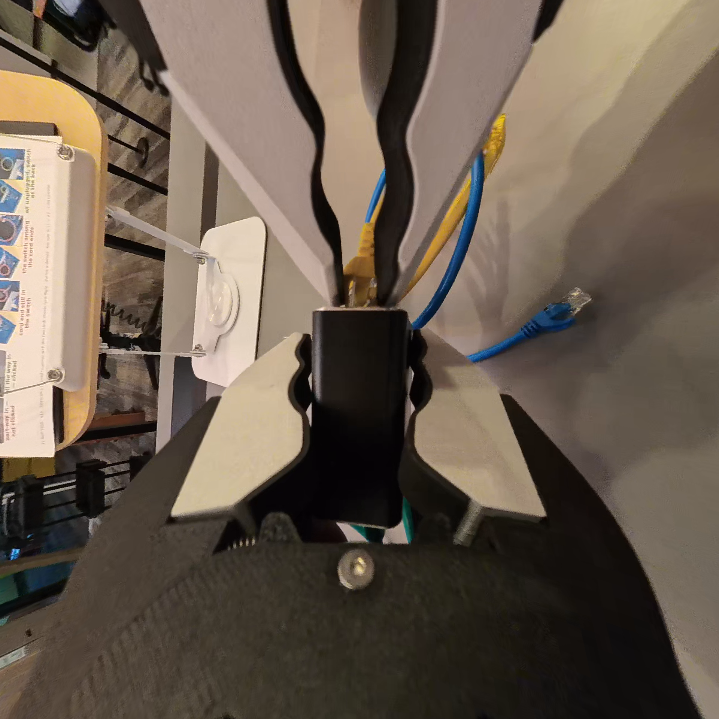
Is the distance from the camera to the table @ x=622, y=389 greater than the distance to point x=190, y=428? Answer: Yep
What's the depth to point x=465, y=376, in m? Number only. Answer: 0.099
I'm trying to figure out if point x=666, y=57 or point x=129, y=441 is closer to the camera. Which? Answer: point x=666, y=57
For my depth test, please say which of point x=8, y=154 and point x=579, y=203 is the farther object. Answer: point x=8, y=154
How far into the scene is point x=703, y=126, counting from the camera, in m? Number only. Answer: 0.154
